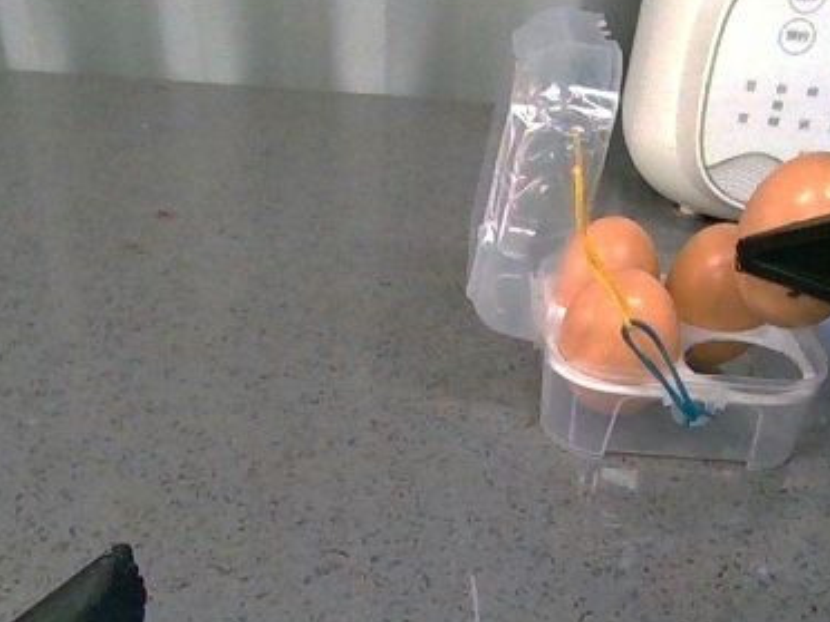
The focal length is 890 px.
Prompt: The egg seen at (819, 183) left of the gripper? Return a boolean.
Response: False

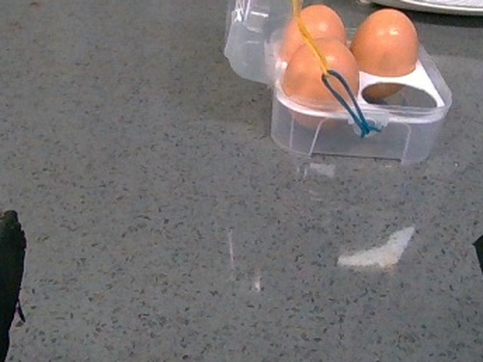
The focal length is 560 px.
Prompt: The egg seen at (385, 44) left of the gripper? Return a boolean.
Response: False

